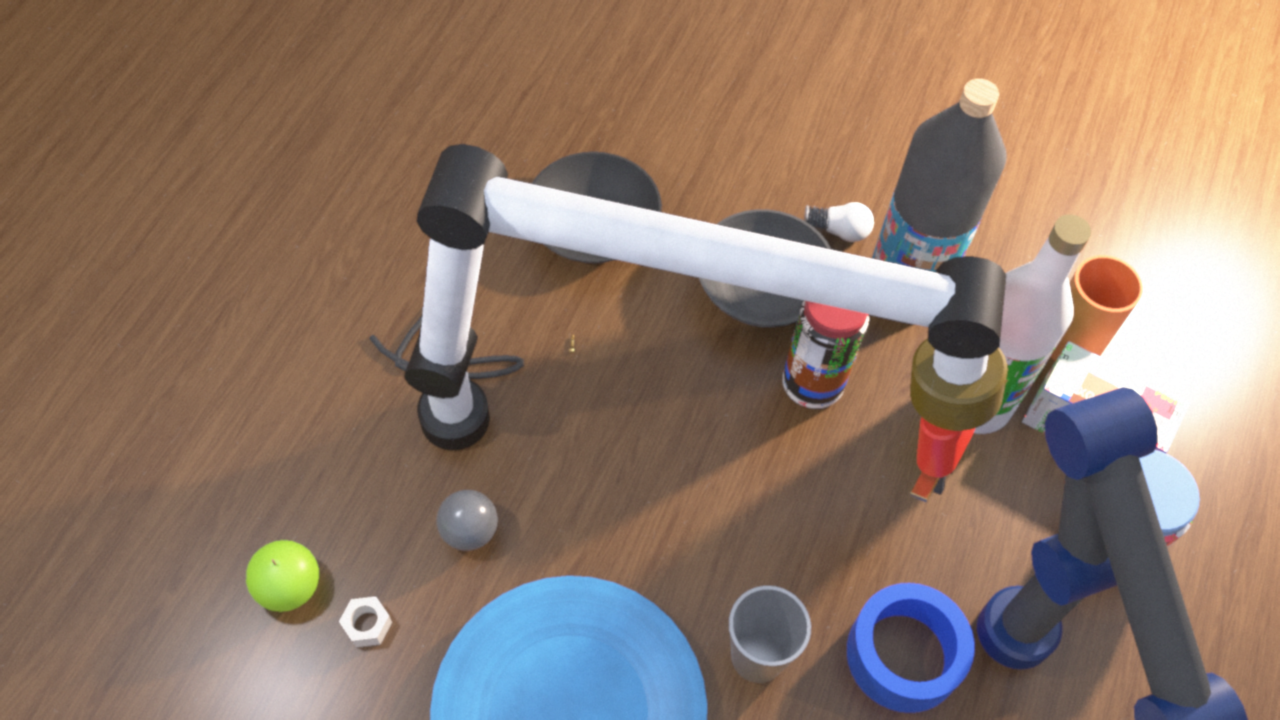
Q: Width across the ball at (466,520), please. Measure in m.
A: 0.055 m
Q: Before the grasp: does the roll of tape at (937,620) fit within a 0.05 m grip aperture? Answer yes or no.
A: No
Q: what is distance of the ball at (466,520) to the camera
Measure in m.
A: 1.138 m
